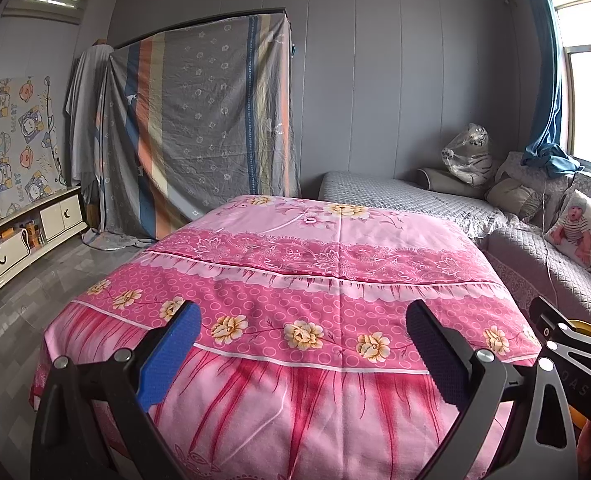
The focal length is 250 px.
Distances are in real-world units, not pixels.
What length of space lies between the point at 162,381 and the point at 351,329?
0.258 m

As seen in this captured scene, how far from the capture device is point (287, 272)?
1.349ft

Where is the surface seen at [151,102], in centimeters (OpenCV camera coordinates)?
(-103.8, -95.8, 138.9)

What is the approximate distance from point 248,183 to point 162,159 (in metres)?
0.667

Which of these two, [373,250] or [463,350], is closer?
[463,350]

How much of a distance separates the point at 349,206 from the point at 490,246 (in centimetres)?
91.7

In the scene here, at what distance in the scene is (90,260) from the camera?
141.3 cm

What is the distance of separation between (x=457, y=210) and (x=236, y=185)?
1.371m

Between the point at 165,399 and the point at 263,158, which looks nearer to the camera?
the point at 165,399

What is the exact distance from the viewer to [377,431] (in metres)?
0.156

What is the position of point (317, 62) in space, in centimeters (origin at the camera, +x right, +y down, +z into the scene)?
(16.2, -141.8, 165.7)

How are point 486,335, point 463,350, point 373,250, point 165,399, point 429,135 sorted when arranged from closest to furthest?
point 463,350
point 165,399
point 486,335
point 373,250
point 429,135

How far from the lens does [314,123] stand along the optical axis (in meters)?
1.879

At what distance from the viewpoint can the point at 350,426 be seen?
16.4 cm

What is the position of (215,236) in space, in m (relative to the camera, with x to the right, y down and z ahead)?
(-0.171, -0.007, 0.520)

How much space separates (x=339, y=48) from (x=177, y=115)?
1356 millimetres

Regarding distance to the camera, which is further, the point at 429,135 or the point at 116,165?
the point at 429,135

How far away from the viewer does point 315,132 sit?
1906 millimetres

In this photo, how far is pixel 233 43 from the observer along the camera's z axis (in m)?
1.210

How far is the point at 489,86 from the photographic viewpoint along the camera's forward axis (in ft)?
4.896

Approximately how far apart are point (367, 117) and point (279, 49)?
3.011ft

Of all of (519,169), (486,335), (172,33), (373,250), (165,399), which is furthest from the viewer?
(519,169)

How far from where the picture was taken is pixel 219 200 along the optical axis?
163.1cm
